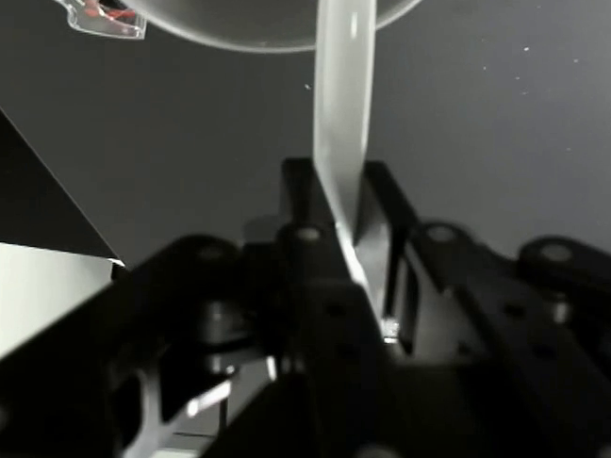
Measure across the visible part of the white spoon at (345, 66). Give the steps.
Real size ~ 1.3 cm
Endpoints: (315, 65), (374, 67)
Apparent size = sqrt((374 - 315)**2 + (67 - 65)**2) = 59 px
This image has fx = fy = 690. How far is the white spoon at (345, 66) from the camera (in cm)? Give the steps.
Depth = focal length * real size / apparent size = 690 * 1.3 / 59 = 15.2 cm
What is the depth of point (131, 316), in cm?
10.3
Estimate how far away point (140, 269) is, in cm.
11.7
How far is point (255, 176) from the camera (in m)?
0.547
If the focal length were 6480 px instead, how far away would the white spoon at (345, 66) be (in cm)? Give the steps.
Depth = focal length * real size / apparent size = 6480 * 1.3 / 59 = 142.8 cm
